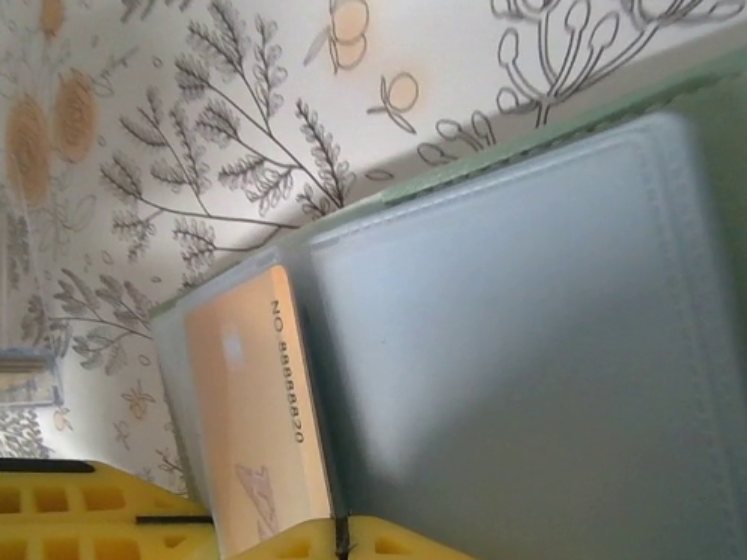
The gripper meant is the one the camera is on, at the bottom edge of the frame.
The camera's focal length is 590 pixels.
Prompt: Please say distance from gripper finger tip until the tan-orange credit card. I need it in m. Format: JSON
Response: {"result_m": 0.033}

